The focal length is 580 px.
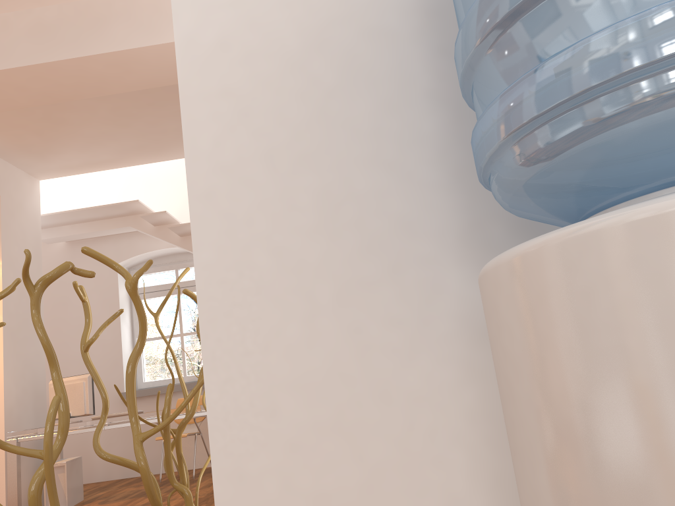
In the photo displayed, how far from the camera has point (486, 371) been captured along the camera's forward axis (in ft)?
2.50

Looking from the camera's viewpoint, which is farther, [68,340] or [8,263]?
[68,340]

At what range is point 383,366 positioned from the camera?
0.77 meters

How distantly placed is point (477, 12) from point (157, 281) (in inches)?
378

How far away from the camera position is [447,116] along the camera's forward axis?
837 mm

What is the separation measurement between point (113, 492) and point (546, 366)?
6448 mm

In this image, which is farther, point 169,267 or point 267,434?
point 169,267

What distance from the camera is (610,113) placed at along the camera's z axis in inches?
16.6

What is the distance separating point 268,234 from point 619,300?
0.52 m

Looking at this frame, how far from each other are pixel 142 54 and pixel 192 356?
20.9ft

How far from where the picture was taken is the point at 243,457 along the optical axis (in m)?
0.76

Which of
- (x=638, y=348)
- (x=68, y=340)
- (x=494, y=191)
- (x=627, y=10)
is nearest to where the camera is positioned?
(x=638, y=348)

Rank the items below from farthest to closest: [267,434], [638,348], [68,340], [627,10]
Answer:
[68,340] → [267,434] → [627,10] → [638,348]

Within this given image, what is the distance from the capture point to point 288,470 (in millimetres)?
754

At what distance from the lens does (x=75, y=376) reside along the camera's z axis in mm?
5407

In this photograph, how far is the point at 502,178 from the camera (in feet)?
1.75

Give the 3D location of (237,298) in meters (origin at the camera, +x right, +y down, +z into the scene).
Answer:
(-0.14, 0.06, 0.80)

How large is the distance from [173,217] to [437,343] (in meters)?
6.24

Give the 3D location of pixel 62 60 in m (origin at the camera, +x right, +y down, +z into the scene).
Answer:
(-1.74, -1.21, 3.69)

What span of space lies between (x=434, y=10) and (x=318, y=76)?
202 millimetres

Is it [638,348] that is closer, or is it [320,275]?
[638,348]

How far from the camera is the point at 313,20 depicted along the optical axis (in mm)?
881

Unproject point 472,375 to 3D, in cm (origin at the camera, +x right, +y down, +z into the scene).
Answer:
(18, 16, 76)
